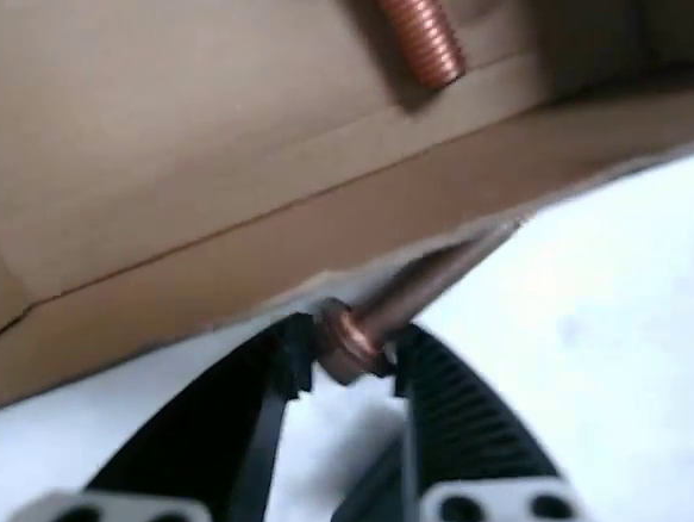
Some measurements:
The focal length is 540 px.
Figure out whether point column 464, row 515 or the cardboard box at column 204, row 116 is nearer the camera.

point column 464, row 515

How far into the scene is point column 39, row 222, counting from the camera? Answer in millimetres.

124 mm

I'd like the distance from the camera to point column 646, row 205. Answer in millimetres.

127 mm

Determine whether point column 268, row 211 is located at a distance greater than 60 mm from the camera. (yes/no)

yes

